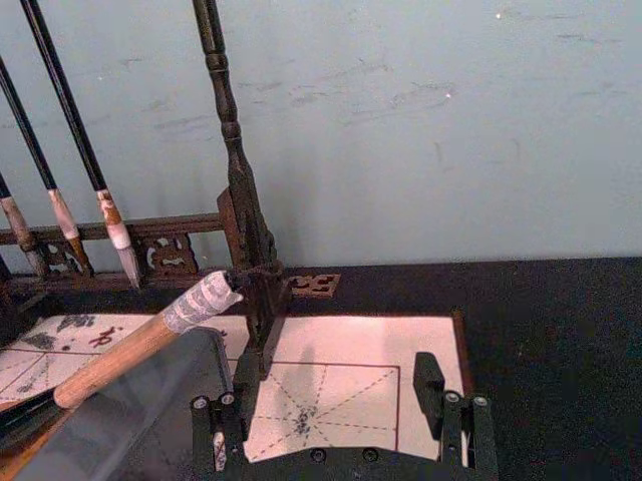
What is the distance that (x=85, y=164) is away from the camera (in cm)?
26.3

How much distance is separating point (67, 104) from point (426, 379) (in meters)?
0.263

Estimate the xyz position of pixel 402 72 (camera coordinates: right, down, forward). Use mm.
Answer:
(68, -137, 318)

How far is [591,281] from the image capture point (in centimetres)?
31.9

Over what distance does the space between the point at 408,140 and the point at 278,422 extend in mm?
245

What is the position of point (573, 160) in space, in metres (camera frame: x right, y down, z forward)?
(0.210, -0.066, 0.322)

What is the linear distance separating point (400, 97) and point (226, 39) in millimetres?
155

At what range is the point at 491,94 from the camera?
0.313 metres

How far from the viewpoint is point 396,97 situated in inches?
12.92

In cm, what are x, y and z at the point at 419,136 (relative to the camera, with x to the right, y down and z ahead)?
(8.7, -9.0, 33.9)

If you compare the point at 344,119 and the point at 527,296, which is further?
the point at 344,119

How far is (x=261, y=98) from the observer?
350 millimetres

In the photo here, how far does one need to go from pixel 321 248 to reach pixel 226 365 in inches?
7.49

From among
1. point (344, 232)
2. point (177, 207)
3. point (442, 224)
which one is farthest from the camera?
point (177, 207)

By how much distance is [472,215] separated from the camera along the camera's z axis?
0.360 metres

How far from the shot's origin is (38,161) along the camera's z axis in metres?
0.271

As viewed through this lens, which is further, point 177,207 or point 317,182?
point 177,207

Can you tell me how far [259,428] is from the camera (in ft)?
0.781

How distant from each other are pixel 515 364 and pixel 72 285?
0.340m

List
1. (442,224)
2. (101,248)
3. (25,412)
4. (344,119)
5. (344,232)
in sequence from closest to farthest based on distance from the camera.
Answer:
(25,412)
(344,119)
(442,224)
(344,232)
(101,248)

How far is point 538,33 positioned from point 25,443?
0.406m

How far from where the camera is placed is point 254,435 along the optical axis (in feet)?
0.768
